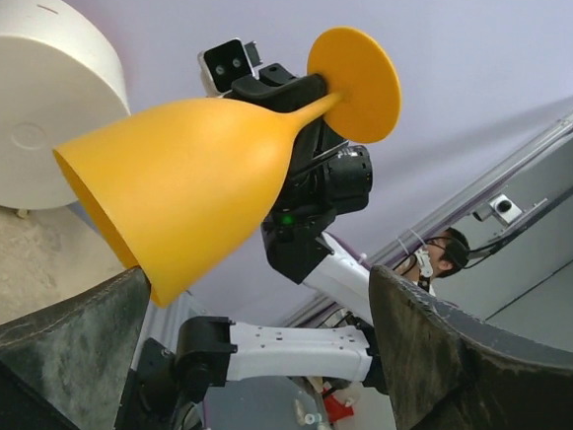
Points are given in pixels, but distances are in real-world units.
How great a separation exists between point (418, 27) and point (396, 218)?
1.186ft

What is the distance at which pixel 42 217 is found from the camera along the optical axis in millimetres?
591

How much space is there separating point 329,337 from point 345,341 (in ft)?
0.07

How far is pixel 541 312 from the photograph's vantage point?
2.49m

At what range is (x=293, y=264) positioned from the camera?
44.1cm

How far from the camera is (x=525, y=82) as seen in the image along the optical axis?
711 millimetres

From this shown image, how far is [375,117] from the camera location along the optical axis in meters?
0.23

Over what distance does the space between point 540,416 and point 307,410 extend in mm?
935

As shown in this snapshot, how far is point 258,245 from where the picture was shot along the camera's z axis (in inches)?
30.87

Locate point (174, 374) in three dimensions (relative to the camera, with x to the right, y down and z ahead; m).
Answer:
(-0.143, 0.202, 0.485)

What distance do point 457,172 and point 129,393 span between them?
2.274 ft

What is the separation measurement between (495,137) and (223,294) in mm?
639

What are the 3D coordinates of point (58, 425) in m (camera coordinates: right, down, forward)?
(-0.051, 0.047, 0.085)

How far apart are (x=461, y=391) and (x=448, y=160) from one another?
75.7 cm

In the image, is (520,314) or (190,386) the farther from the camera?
(520,314)

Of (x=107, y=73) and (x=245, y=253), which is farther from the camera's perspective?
(x=245, y=253)

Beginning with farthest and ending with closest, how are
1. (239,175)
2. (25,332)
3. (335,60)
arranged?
(335,60), (239,175), (25,332)

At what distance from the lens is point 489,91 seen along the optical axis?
0.71 m

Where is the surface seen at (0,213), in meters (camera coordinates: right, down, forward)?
(-0.398, -0.002, 0.521)

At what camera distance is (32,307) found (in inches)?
18.52

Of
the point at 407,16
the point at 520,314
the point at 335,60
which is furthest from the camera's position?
the point at 520,314

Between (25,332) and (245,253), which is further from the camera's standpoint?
(245,253)

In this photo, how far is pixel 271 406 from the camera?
2.603ft
